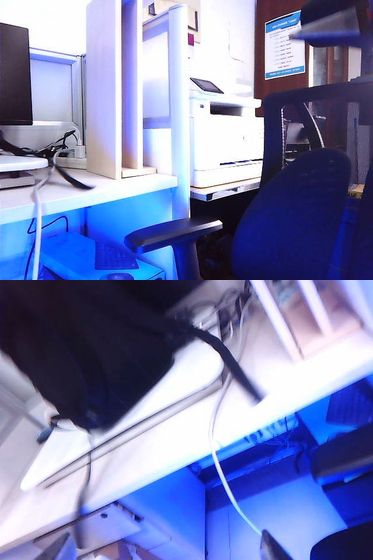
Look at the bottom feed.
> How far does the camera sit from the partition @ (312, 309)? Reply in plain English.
The z-distance from the camera to the partition @ (312, 309) is 519 millimetres.
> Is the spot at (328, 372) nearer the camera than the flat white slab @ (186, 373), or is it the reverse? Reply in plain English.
Looking at the spot at (328, 372) and the flat white slab @ (186, 373), what sits nearer the lens is the spot at (328, 372).
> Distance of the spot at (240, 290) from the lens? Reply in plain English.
The camera sees the spot at (240, 290) at a depth of 932 millimetres.
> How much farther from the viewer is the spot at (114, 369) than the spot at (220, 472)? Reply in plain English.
From the camera, the spot at (114, 369) is more distant than the spot at (220, 472) by 179 millimetres.
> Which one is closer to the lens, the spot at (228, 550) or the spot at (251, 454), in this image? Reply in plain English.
Of the spot at (228, 550) and the spot at (251, 454), the shallower in depth is the spot at (228, 550).
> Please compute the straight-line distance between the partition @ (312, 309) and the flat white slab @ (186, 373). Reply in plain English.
The flat white slab @ (186, 373) lies at a distance from the partition @ (312, 309) of about 321 millimetres.
